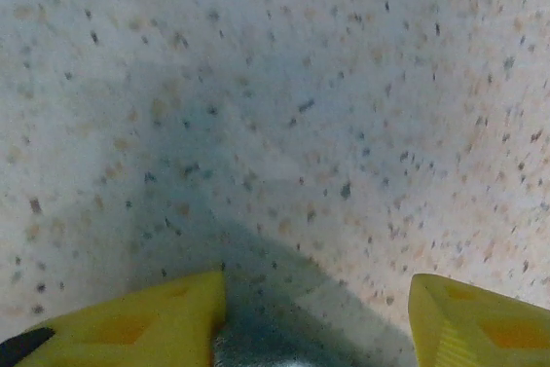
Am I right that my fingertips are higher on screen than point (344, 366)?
yes
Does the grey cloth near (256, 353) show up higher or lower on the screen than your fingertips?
lower
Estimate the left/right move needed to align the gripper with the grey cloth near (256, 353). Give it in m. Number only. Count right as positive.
-0.016
